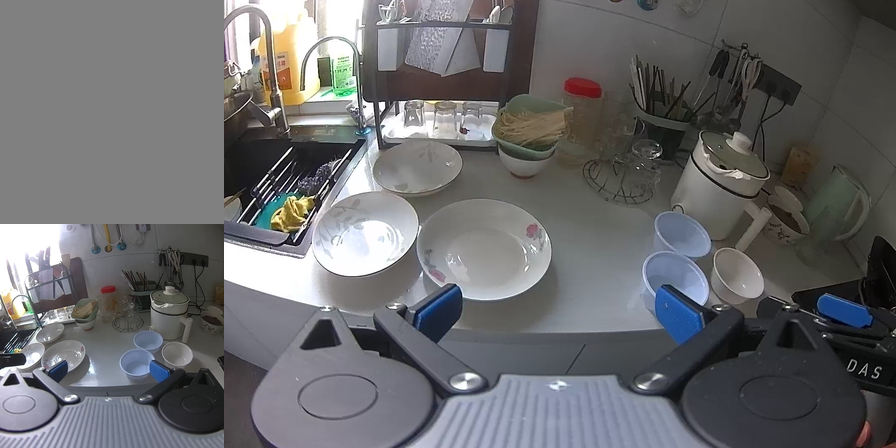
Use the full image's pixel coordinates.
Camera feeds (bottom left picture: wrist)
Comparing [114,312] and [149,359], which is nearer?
[149,359]

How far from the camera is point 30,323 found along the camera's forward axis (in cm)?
88.8

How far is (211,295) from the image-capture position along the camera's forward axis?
755 mm

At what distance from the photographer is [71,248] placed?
625 millimetres

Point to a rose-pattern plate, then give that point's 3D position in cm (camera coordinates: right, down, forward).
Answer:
(63, 354), at (-21.3, 8.5, 53.6)

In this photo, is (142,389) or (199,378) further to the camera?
(142,389)

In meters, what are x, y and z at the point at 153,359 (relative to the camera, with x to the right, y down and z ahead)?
(0.142, 0.079, 0.414)

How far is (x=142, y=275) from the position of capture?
0.723m

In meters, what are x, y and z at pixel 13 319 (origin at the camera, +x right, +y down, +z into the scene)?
(-0.916, -0.139, 0.922)

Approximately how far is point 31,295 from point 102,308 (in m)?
0.447

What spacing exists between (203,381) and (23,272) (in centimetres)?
127.7

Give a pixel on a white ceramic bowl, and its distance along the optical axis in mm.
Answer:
[177,353], 452 mm

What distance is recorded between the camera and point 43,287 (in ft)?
2.026

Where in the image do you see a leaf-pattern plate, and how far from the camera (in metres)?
[31, 354], 0.570 metres

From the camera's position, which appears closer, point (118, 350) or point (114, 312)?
point (118, 350)

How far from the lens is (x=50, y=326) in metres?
0.727

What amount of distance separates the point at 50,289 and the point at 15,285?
1.961 feet

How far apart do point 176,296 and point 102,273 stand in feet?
1.578

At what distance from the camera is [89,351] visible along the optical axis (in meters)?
0.550

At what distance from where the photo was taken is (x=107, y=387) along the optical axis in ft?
1.315
